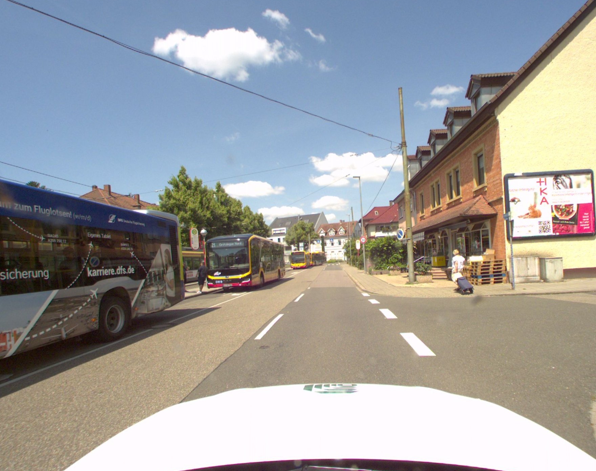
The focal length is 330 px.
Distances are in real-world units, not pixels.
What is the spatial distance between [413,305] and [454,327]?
10.3 feet

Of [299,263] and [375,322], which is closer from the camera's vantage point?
[375,322]

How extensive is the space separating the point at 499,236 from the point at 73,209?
15.1 metres

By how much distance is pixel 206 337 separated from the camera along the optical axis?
6.75 metres

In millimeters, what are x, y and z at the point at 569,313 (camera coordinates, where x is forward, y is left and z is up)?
(6929, -6246, -1769)

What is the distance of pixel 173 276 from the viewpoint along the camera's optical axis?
9.90 meters

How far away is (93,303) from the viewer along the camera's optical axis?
262 inches

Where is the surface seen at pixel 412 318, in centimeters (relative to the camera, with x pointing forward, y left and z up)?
(750, -275, -195)

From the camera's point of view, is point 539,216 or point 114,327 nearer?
point 114,327

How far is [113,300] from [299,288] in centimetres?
1206

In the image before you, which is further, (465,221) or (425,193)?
(425,193)

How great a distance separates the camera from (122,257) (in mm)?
9053

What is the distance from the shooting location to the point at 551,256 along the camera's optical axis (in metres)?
13.1

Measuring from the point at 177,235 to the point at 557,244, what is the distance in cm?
1504

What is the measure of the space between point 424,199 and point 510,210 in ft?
45.2

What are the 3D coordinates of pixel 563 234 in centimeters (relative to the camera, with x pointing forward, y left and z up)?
(1309, -1131, 7)

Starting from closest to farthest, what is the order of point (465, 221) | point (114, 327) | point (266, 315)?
point (114, 327) < point (266, 315) < point (465, 221)

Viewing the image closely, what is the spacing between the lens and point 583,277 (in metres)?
13.0

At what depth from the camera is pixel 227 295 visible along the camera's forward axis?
16.6 m

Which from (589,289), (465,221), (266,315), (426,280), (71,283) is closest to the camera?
(71,283)

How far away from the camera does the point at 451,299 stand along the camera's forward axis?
34.6ft

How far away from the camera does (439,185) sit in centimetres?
2243

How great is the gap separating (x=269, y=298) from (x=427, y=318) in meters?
7.75
